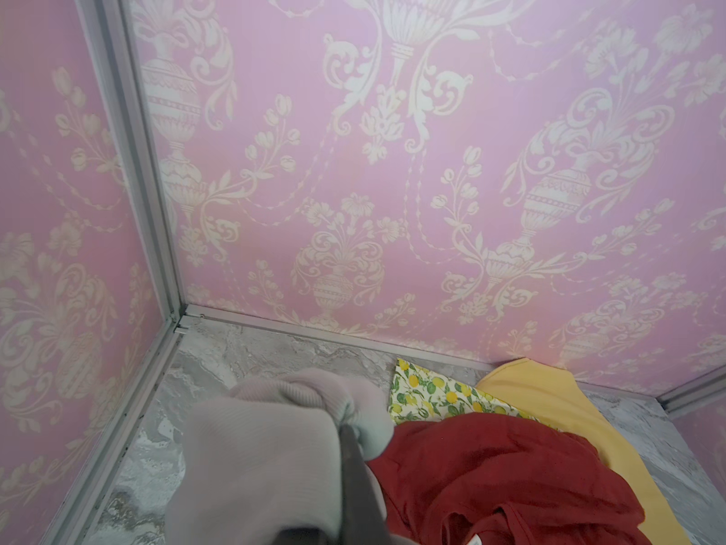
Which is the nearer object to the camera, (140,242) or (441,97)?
(441,97)

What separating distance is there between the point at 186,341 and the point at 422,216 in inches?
19.27

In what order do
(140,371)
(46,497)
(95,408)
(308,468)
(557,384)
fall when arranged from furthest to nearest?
1. (557,384)
2. (140,371)
3. (95,408)
4. (46,497)
5. (308,468)

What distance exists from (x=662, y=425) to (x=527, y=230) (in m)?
0.622

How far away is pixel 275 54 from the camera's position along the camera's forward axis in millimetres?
351

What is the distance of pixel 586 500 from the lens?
50.1cm

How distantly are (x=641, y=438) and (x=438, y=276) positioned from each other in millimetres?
584

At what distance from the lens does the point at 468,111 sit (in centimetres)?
39.6

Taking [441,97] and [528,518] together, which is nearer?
[441,97]

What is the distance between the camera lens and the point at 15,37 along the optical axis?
23.3 centimetres

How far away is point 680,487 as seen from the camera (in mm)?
670

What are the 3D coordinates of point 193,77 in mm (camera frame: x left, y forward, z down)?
(217, 366, -231)

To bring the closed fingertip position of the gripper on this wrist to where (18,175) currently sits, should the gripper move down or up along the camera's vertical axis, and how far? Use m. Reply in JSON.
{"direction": "up", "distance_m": 0.135}

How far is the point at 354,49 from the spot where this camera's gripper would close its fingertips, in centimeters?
38.8

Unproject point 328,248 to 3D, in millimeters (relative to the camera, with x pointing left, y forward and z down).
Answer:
(65, 542, -40)

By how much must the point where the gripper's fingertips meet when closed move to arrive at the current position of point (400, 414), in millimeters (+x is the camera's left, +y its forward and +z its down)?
(-77, 497, 201)

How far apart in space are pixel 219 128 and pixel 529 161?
1.411 feet

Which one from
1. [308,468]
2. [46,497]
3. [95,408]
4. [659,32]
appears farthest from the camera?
[95,408]

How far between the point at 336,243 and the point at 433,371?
339 mm

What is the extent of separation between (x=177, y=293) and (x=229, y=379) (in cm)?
20.5

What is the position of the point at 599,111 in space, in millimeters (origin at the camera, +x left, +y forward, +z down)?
(-285, 397, -183)

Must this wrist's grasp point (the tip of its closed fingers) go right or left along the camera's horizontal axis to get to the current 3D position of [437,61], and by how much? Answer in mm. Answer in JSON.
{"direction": "right", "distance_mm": 93}

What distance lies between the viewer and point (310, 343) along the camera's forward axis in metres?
0.645

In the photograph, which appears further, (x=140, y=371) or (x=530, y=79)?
(x=140, y=371)

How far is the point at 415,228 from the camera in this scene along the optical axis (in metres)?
0.511

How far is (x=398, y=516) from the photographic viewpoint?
45.4cm

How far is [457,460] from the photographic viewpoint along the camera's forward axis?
1.741 ft
